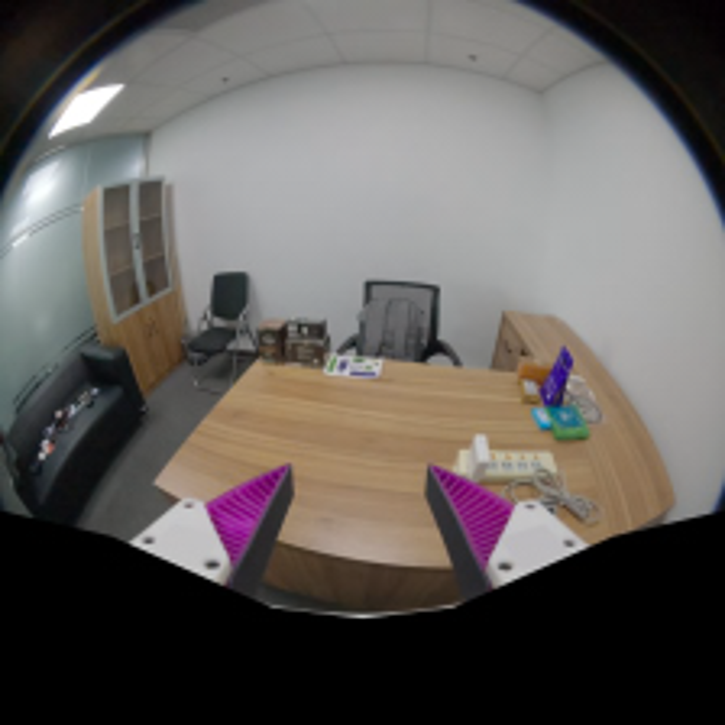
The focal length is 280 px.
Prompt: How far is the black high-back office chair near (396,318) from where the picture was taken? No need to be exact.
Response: Maybe 140 centimeters.

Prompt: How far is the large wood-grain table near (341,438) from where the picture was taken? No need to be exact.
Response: Maybe 71 centimeters.

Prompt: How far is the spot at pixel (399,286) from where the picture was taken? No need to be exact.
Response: Maybe 149 centimeters.

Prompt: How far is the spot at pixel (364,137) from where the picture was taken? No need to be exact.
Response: Maybe 144 centimeters.

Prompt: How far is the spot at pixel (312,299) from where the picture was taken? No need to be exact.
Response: Maybe 209 centimeters.

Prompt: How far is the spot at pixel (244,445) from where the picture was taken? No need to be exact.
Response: Maybe 67 centimeters.

